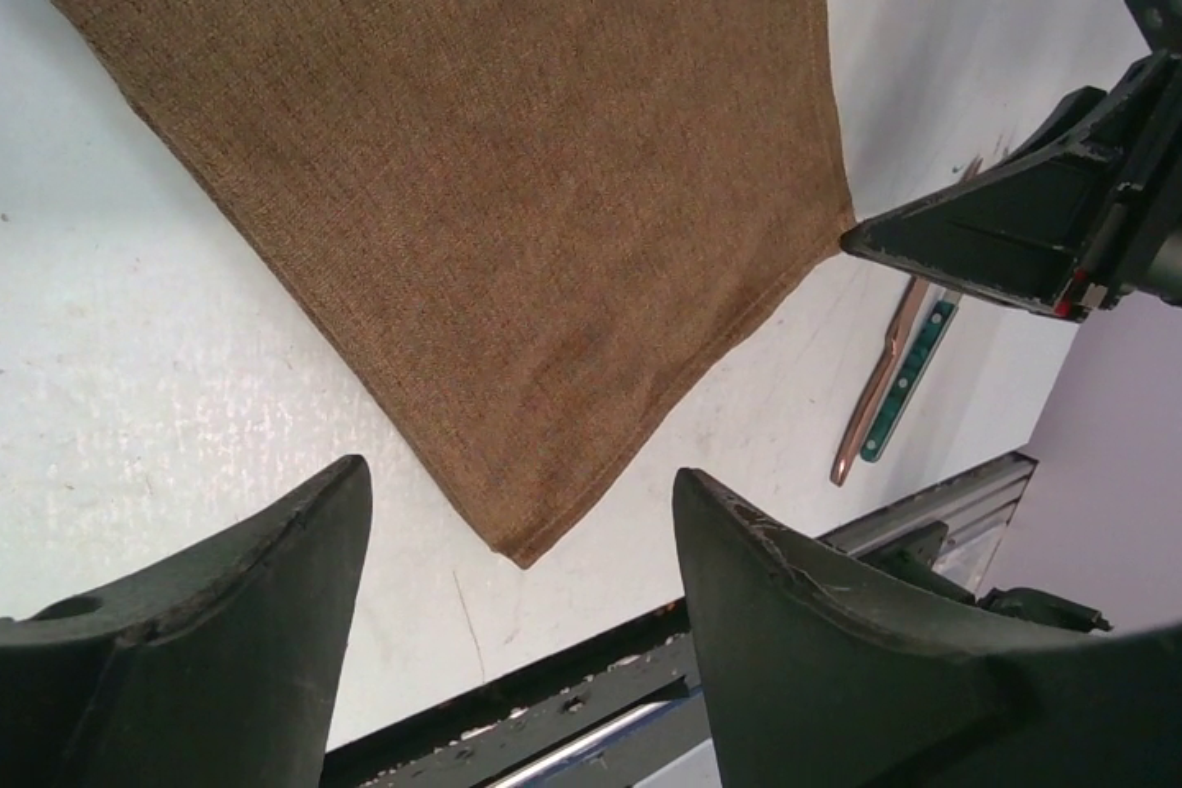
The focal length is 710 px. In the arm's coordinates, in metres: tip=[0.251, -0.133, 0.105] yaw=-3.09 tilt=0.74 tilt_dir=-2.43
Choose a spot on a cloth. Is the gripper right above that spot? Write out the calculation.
Cloth: pixel (526, 181)
Going straight down, the gripper lands at: (350, 352)
Gap right in the image ≈ 0.066 m
Gap up in the image ≈ 0.044 m
Image right, in the arm's axes = (cos(yaw), sin(yaw)) = (cos(-3.09), sin(-3.09)) = (-0.999, -0.052)
Image up, in the arm's axes = (-sin(yaw), cos(yaw)) = (0.052, -0.999)
Move = gap right × image right + gap up × image up = 0.066 × (-0.999, -0.052) + 0.044 × (0.052, -0.999) = (-0.064, -0.047) m
New position = tip + move = (0.251, -0.133) + (-0.064, -0.047) = (0.187, -0.180) m
Length of the move = √((-0.064)² + (-0.047)²) = 0.079 m
Lined up (within 0.02 m)? 0.079 ≥ 0.02, so no
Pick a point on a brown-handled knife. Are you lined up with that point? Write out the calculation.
Brown-handled knife: pixel (898, 332)
Going straight down, the gripper lands at: (350, 352)
Gap right in the image ≈ 0.356 m
Gap up in the image ≈ -0.075 m (as if seen from straight overhead; perspective puts the point's pixel above the landing spot)
Image right, in the arm's axes = (cos(yaw), sin(yaw)) = (cos(-3.09), sin(-3.09)) = (-0.999, -0.052)
Image up, in the arm's axes = (-sin(yaw), cos(yaw)) = (0.052, -0.999)
Move = gap right × image right + gap up × image up = 0.356 × (-0.999, -0.052) + (-0.075) × (0.052, -0.999) = (-0.360, 0.056) m
New position = tip + move = (0.251, -0.133) + (-0.360, 0.056) = (-0.109, -0.077) m
Length of the move = √((-0.360)² + 0.056²) = 0.364 m
Lined up (within 0.02 m)? 0.364 ≥ 0.02, so no
